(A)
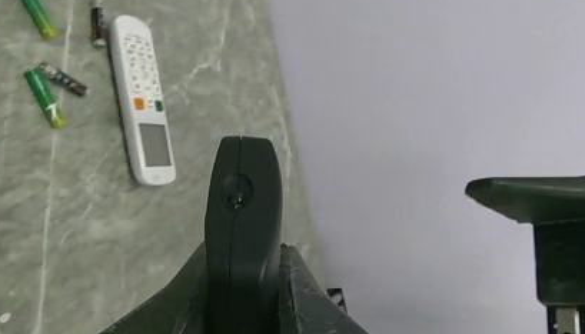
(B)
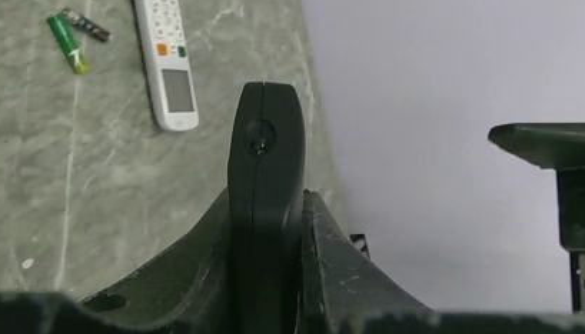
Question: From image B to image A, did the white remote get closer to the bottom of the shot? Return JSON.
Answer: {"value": "yes"}

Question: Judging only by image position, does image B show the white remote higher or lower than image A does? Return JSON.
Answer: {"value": "higher"}

